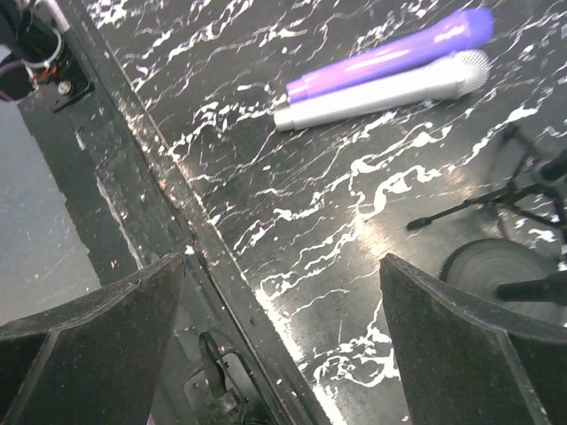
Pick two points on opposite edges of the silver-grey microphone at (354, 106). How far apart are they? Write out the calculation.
Real size ≈ 23.4 cm
Endpoints: (279, 130), (489, 64)
Apparent size = √((489 - 279)² + (130 - 64)²) = 220 px
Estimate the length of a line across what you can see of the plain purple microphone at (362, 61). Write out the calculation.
Real size ≈ 23.2 cm
Endpoints: (287, 84), (493, 22)
Apparent size = √((493 - 287)² + (84 - 22)²) = 215 px
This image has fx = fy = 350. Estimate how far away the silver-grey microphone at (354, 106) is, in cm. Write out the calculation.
Distance = focal length × real size / apparent size = 350 × 23.4 / 220 = 37.2 cm
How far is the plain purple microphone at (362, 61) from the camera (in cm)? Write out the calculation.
Distance = focal length × real size / apparent size = 350 × 23.2 / 215 = 37.8 cm
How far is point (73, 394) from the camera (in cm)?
7.1
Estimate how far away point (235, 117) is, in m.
0.441
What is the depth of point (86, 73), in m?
0.502
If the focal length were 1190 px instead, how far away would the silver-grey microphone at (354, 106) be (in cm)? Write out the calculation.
Distance = focal length × real size / apparent size = 1190 × 23.4 / 220 = 126.6 cm
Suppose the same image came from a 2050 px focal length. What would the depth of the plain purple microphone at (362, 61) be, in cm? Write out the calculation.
Distance = focal length × real size / apparent size = 2050 × 23.2 / 215 = 221.2 cm
